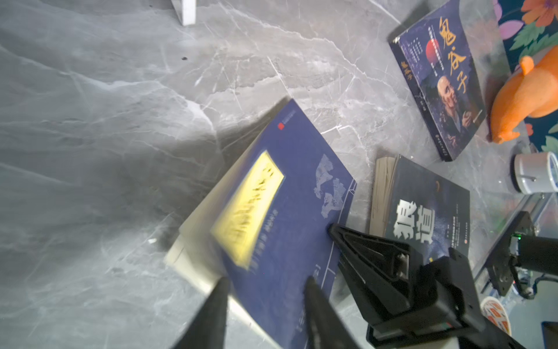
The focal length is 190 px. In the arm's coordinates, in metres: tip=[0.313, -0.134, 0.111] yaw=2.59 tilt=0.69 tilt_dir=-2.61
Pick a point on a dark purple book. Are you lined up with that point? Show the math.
Dark purple book: pixel (431, 50)
Where the gripper would land if lowered straight down: (243, 265)
Offset right in the picture ~ 0.315 m
Offset up in the picture ~ 0.268 m
Picture right, in the arm's axes = (cos(yaw), sin(yaw)) = (cos(2.59), sin(2.59)) = (-0.852, 0.524)
Picture up, in the arm's axes = (-sin(yaw), cos(yaw)) = (-0.524, -0.852)
Move = offset right * picture right + offset up * picture up = 0.315 * (-0.852, 0.524) + 0.268 * (-0.524, -0.852) = (-0.409, -0.063) m
Goal = tip + move = (0.313, -0.134) + (-0.409, -0.063) = (-0.096, -0.197) m
Length of the move = sqrt((-0.409)**2 + (-0.063)**2) = 0.414 m
Lined up (within 0.02 m)? 0.414 >= 0.02, so no
